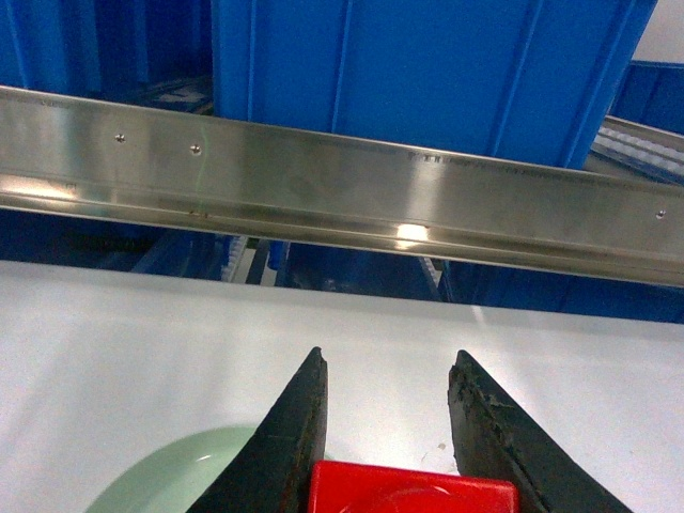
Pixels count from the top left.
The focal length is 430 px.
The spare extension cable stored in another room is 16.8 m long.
Estimate the distance from the camera to the spot at pixel (442, 135). Reply in plain English.
Approximately 35 cm.

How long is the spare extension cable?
16.8 m

What is the true 3D distance from the green plate at pixel (170, 476) to the spot at pixel (568, 133)? Reply in plain English.
Somewhere around 40 cm.

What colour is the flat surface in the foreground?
White

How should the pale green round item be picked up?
Grip it gently by its rim and keep it level.

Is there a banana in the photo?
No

Which is nearer to the camera, would you say: the green plate at pixel (170, 476) or the spot at pixel (568, 133)? Reply in plain English.
The green plate at pixel (170, 476), it seems.

Please estimate how far the spot at pixel (442, 135) lies from the spot at pixel (224, 143). Reply in plain English.
About 17 cm.

